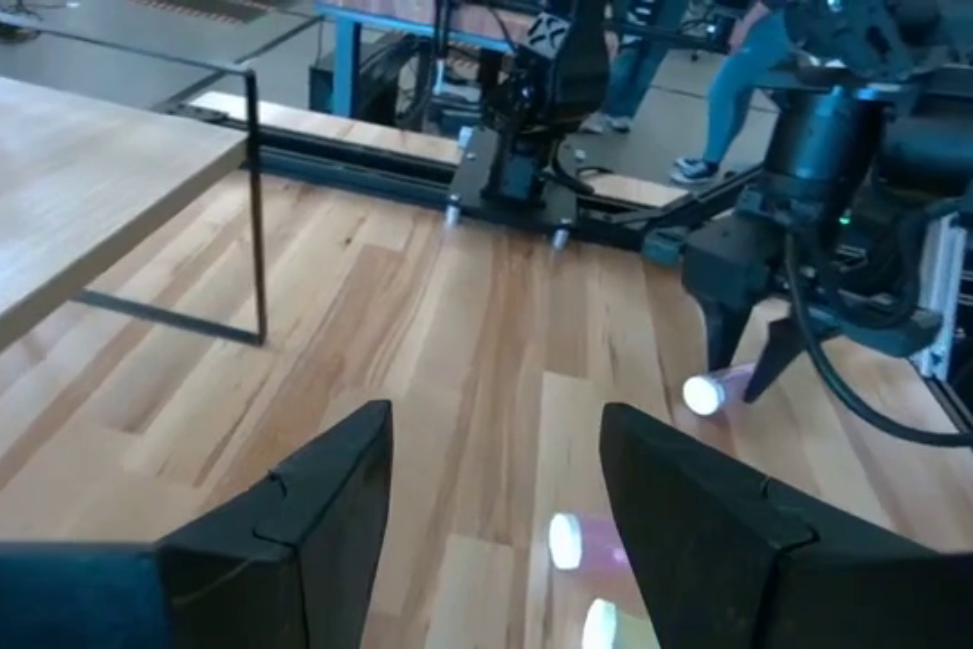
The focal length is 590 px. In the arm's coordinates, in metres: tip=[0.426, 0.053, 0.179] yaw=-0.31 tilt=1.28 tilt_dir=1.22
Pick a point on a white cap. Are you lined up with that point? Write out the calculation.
White cap: at (705, 395)
Going straight down, the gripper lands: below the image
Error right in the image ≈ 0.182 m
Error up in the image ≈ 0.214 m
Image right, in the arm's axes = (cos(yaw), sin(yaw)) = (cos(-0.31), sin(-0.31)) = (0.952, -0.305)
Image up, in the arm's axes = (-sin(yaw), cos(yaw)) = (0.305, 0.952)
Move = error right · image right + error up · image up = 0.182 · (0.952, -0.305) + 0.214 · (0.305, 0.952) = (0.239, 0.148) m
Goal = tip + move = (0.426, 0.053) + (0.239, 0.148) = (0.665, 0.201) m
Length of the move = √(0.239² + 0.148²) = 0.281 m
Lined up (within 0.02 m)? 0.281 ≥ 0.02, so no
